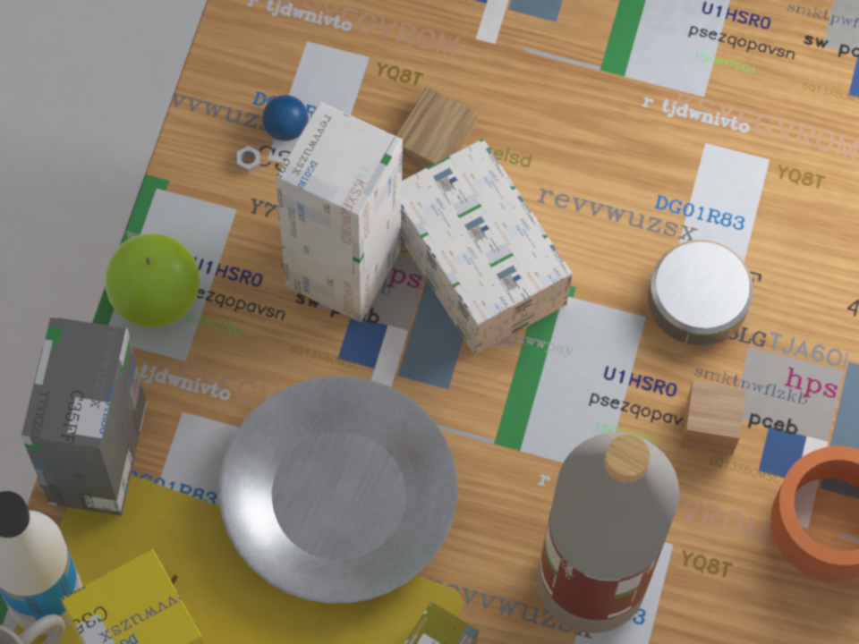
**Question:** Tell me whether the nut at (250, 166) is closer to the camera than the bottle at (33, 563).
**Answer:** No

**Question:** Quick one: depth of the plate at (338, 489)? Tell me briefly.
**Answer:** The plate at (338, 489) lies at roughly 1.99 m from the camera.

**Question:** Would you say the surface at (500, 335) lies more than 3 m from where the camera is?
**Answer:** No

